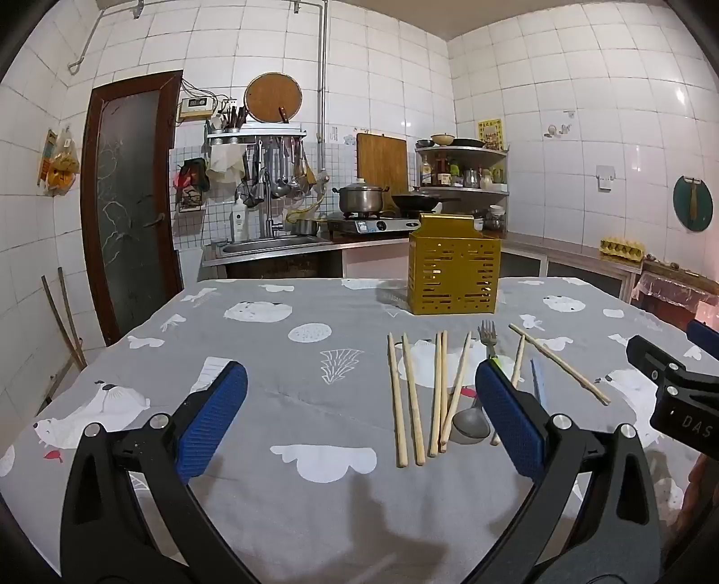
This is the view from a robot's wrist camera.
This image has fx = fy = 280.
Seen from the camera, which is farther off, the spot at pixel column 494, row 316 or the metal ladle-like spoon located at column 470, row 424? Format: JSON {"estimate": "spot at pixel column 494, row 316"}
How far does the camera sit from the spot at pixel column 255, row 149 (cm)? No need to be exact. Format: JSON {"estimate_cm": 138}
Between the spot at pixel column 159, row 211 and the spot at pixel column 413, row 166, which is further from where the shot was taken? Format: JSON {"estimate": "spot at pixel column 413, row 166"}
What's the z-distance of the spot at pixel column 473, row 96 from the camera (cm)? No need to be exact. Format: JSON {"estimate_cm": 191}
